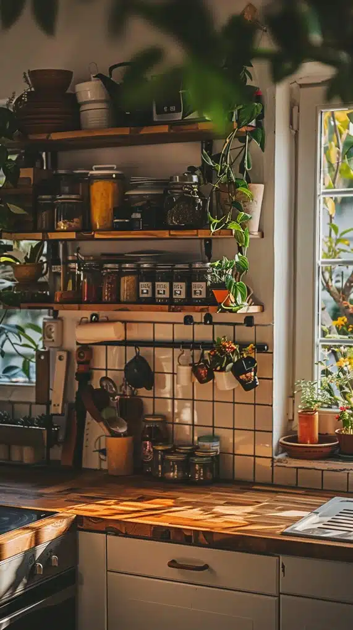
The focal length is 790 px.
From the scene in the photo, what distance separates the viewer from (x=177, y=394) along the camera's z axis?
2859 mm

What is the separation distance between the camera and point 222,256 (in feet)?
9.17

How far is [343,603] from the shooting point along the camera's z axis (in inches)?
80.4

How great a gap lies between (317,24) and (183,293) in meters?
2.30

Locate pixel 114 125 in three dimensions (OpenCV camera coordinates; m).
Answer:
(-0.22, -0.67, 2.80)

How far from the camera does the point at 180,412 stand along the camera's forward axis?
2.86 metres

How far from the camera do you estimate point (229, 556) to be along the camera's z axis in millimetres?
2154

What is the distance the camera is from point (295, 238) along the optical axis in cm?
286

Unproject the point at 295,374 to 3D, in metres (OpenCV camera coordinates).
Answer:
(0.43, 0.21, 2.86)

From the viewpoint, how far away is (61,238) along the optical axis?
277cm

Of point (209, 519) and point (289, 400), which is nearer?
point (209, 519)

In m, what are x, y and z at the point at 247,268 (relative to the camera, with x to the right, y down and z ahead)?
(0.24, -0.16, 2.66)

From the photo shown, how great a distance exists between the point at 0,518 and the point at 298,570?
0.87 metres

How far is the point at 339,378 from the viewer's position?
275 cm

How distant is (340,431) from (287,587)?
0.73 metres

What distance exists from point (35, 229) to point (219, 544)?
1348 mm

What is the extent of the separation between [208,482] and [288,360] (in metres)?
0.52

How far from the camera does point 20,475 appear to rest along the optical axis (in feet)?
9.43

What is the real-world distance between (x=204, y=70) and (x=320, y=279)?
2.50 metres

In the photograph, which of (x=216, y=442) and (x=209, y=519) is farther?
(x=216, y=442)

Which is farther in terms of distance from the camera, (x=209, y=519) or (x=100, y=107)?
(x=100, y=107)
